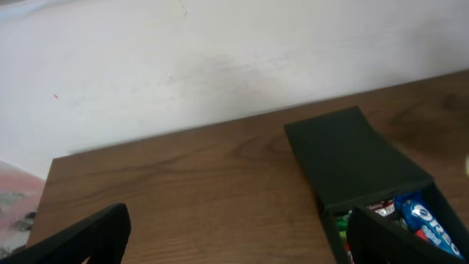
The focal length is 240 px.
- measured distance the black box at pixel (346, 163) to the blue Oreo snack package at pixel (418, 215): 0.146 meters
